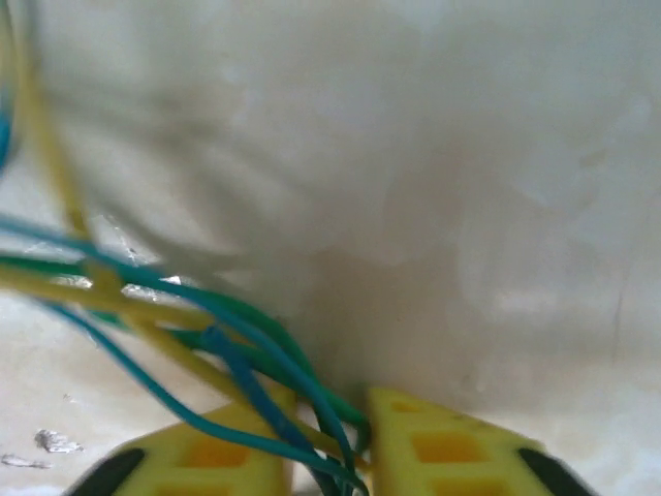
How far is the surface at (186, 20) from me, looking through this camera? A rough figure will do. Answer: approx. 6 centimeters
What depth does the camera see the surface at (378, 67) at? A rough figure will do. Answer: approx. 7 centimeters
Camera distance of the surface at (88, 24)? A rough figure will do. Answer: approx. 6 centimeters
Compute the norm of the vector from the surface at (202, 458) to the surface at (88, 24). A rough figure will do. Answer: approx. 7 centimeters
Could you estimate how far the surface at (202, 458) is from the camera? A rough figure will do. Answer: approx. 7 centimeters
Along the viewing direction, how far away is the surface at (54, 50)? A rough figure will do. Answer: approx. 6 centimeters
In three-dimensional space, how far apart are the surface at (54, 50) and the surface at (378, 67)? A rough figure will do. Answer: approx. 5 centimeters
